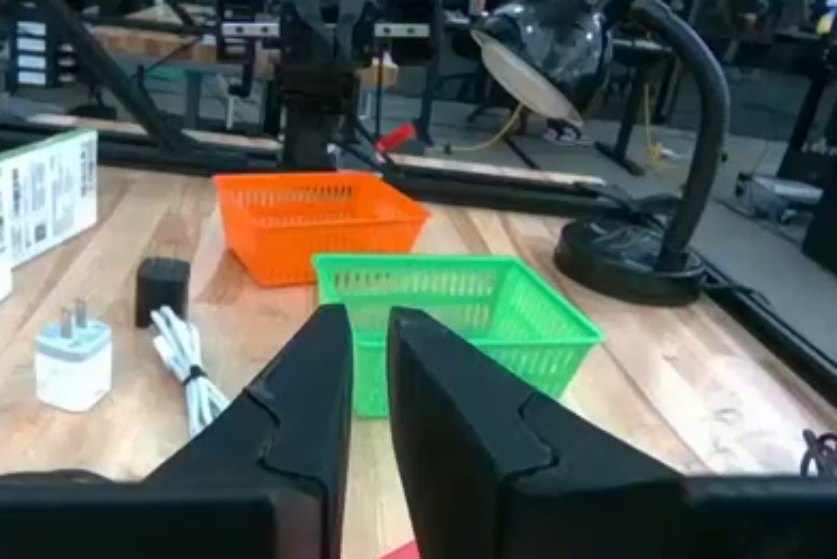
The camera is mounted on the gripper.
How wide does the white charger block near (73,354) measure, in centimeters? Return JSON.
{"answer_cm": 3.9}

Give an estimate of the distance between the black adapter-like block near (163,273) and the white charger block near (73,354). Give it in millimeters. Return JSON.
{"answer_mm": 104}

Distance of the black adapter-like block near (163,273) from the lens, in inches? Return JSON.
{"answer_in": 17.9}

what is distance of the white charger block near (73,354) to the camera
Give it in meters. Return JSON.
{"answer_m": 0.361}

